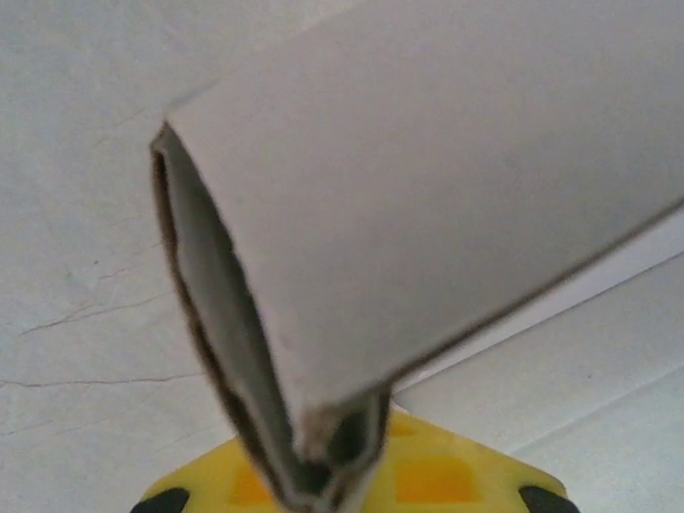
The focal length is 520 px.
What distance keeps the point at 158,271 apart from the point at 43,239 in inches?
1.26

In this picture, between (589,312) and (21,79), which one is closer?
(21,79)

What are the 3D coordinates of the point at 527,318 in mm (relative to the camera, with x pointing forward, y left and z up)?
(165, -59, -19)

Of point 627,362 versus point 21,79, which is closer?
point 21,79

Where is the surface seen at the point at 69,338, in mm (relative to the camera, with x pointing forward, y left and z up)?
(151, 78, -23)

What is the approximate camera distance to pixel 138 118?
139 mm

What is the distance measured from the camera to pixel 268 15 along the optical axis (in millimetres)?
136

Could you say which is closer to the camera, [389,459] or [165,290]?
[389,459]

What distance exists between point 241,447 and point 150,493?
0.01m

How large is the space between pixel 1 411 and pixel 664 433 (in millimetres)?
219

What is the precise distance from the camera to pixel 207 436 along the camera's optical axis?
0.16 metres

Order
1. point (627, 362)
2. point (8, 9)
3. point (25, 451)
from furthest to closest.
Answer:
1. point (627, 362)
2. point (25, 451)
3. point (8, 9)

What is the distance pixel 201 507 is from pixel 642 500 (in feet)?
0.62

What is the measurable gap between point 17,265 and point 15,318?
1.6 centimetres

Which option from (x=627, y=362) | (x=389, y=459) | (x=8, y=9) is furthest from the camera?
(x=627, y=362)

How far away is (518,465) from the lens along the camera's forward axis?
2.72 inches

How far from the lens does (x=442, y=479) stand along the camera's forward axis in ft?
0.24

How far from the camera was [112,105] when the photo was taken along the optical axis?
5.40 inches

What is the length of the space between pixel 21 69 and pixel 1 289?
6.0cm

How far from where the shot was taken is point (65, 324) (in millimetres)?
150

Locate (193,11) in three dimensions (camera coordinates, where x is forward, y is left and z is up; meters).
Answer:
(0.134, 0.039, 0.064)

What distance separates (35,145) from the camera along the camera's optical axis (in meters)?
0.14

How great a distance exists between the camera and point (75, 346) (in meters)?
0.15
